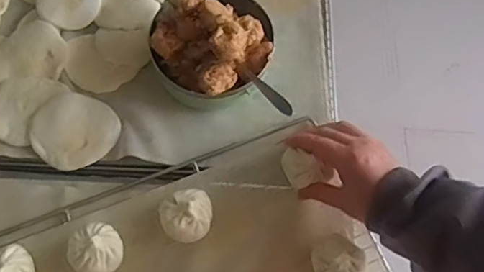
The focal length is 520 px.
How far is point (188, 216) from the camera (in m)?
0.520
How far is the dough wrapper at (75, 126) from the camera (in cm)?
60.9
